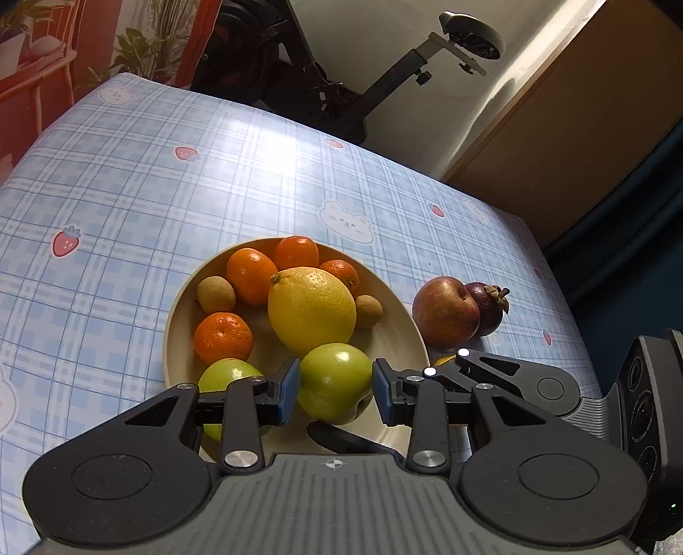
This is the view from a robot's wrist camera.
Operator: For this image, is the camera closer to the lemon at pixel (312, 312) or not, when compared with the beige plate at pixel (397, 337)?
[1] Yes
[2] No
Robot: 1
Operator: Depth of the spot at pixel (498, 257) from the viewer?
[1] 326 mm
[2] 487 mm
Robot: 2
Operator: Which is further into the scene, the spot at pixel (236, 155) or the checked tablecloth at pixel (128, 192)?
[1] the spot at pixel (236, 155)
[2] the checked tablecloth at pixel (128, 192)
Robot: 1
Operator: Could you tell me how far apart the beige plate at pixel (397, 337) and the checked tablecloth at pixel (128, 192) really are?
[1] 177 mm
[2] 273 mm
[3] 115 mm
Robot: 2
